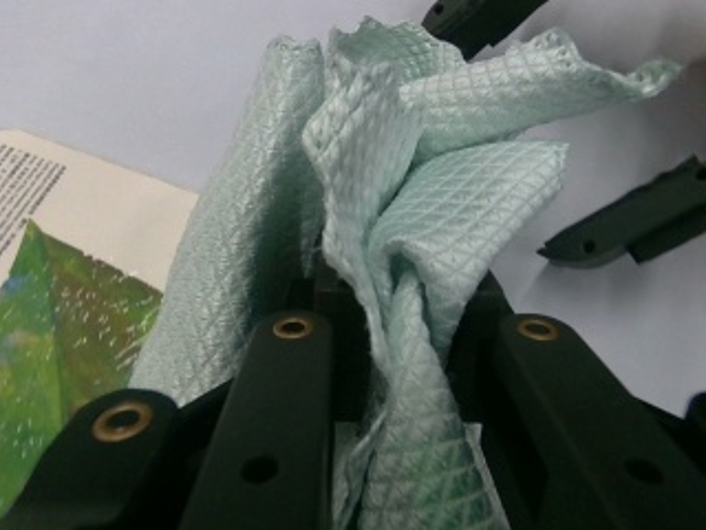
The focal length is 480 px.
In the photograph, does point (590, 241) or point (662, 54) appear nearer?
point (590, 241)

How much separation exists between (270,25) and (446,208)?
0.112 m

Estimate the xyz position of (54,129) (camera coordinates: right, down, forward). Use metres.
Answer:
(-0.085, -0.038, 0.136)

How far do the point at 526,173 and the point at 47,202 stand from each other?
109 mm

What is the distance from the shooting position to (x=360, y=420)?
7.8 centimetres

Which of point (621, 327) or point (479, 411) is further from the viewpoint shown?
point (621, 327)

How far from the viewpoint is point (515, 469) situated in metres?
0.064

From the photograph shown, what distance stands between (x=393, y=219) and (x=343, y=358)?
28 millimetres

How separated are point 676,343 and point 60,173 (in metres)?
0.167

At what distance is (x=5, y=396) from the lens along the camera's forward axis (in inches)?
3.77

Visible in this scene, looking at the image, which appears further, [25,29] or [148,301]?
[25,29]

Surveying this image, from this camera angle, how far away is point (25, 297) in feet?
0.343

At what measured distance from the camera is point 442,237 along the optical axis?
0.263ft

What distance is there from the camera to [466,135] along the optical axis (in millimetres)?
98

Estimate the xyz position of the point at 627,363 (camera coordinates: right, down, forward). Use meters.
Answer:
(0.072, 0.026, 0.125)

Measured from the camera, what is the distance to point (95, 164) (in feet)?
0.395

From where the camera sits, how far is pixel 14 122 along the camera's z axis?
0.135 meters

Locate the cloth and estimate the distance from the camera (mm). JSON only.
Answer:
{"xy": [420, 175], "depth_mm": 98}
